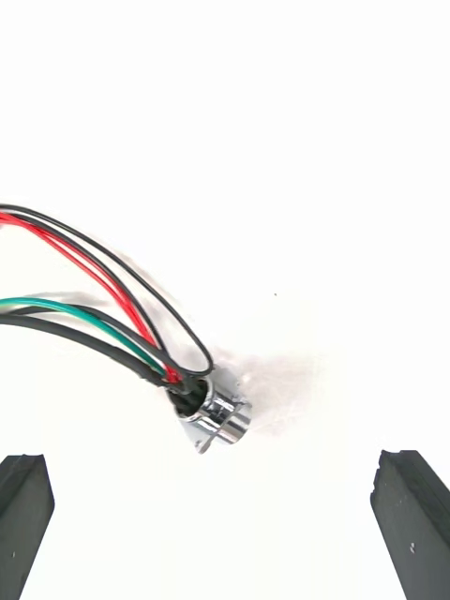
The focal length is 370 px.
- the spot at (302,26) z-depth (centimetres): 16.1
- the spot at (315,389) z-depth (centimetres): 19.5
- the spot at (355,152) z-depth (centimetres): 17.4
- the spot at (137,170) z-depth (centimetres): 16.4
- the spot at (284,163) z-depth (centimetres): 17.1
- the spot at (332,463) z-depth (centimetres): 20.5
